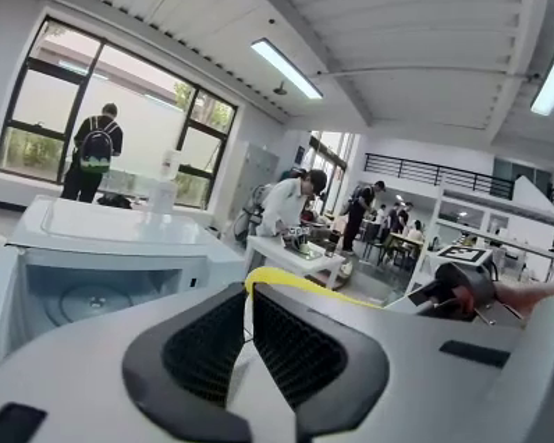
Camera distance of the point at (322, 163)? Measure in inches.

Depth: 196.8 inches.

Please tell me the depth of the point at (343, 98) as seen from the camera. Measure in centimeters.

Estimated at 294.9 centimeters.

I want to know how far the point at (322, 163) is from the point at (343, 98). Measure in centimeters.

About 211.5 centimeters, straight-line.

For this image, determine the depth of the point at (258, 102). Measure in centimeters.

Around 360.3 centimeters.

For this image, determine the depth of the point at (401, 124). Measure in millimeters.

Close to 3100 millimeters.

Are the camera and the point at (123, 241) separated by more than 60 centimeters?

No.

